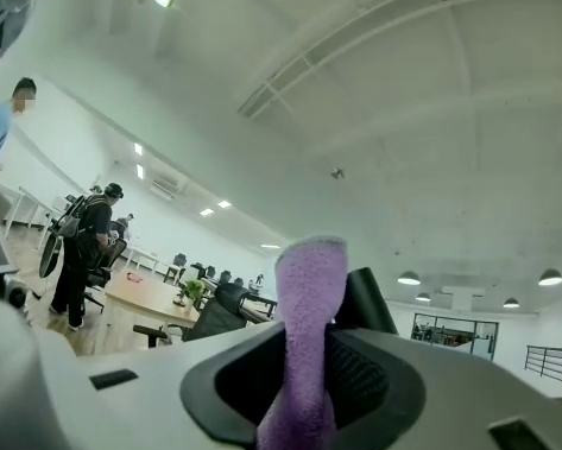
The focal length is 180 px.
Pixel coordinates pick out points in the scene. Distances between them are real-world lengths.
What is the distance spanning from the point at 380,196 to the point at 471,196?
1.603m

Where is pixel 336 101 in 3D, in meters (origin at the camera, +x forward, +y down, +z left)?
(2.043, -1.644, -0.687)

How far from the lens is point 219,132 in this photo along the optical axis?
7.931ft

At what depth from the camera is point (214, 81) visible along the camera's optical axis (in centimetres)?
218.8

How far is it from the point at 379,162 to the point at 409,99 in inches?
41.49

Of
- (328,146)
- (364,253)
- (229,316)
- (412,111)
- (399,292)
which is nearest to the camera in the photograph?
(229,316)

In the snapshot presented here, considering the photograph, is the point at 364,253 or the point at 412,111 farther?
the point at 364,253

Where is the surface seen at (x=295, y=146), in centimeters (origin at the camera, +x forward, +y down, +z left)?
(295.8, -134.8, -22.2)

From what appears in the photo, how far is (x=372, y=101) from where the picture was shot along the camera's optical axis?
1.843 metres

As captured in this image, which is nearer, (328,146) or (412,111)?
(412,111)

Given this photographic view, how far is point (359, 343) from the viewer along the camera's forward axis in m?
0.071

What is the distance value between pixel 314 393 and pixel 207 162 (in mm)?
2710

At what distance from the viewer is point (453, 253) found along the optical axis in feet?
9.966

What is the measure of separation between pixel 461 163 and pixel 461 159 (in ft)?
0.208

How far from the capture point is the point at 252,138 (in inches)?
104.80

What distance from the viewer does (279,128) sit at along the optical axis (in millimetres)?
2743

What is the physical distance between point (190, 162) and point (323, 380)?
8.808ft

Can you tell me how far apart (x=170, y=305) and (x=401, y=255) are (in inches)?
190.70

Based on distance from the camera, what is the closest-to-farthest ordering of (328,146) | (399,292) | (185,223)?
(328,146)
(399,292)
(185,223)

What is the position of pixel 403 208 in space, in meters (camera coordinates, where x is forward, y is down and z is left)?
(2.933, -0.343, -2.305)

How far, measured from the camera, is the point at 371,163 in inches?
101.51

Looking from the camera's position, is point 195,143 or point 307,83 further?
point 195,143

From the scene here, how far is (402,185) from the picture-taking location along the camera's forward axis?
2597 mm
